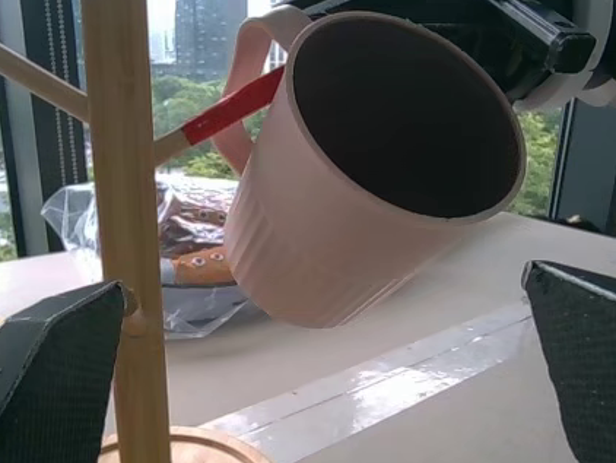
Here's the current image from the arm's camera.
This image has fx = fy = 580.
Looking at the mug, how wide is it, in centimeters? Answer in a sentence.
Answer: From the image, the width of the mug is estimated at 9.1 cm.
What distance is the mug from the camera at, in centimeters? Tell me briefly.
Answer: The depth at the mug is 14.2 cm.
